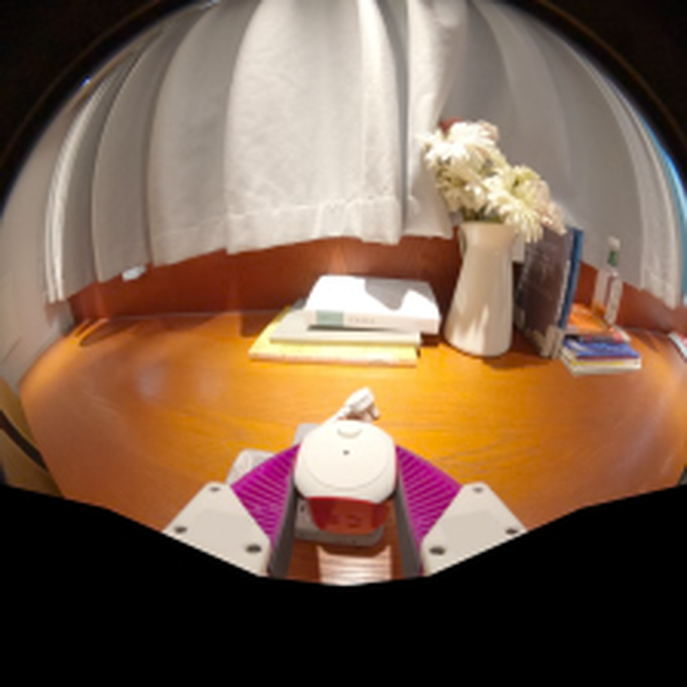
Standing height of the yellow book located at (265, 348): 2 centimeters.
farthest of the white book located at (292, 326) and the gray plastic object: The white book.
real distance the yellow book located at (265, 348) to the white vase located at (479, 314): 36 centimeters.
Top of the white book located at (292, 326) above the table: 3 centimeters.
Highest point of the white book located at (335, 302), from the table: 8 centimeters.
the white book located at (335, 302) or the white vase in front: The white vase.
